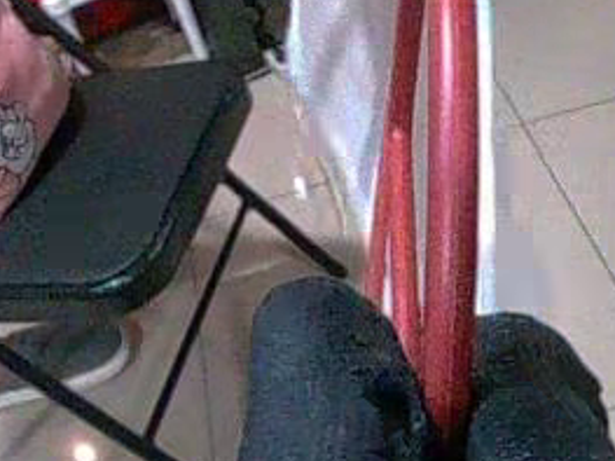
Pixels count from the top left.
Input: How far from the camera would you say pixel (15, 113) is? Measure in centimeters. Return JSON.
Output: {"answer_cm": 99}
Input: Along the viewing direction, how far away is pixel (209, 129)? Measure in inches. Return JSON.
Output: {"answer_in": 40}
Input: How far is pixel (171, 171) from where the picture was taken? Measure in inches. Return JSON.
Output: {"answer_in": 38}
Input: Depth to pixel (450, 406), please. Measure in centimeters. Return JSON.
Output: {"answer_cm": 8}
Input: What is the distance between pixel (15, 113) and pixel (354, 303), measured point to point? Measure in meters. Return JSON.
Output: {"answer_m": 0.96}
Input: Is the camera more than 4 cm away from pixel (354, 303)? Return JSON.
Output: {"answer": true}
